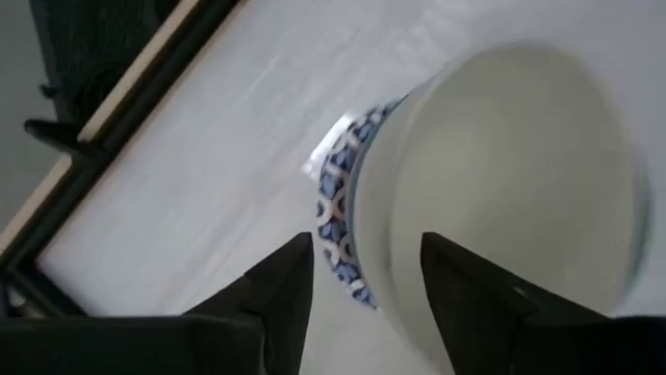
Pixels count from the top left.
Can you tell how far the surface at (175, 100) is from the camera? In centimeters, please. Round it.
Somewhere near 33 cm.
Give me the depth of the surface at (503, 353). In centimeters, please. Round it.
Approximately 6 cm.
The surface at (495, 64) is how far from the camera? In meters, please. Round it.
The depth is 0.15 m.
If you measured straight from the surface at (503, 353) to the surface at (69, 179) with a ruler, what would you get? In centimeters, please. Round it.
It's about 40 cm.
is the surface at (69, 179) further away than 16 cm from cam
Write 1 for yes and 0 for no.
1
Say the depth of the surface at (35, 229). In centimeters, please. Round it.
About 34 cm.
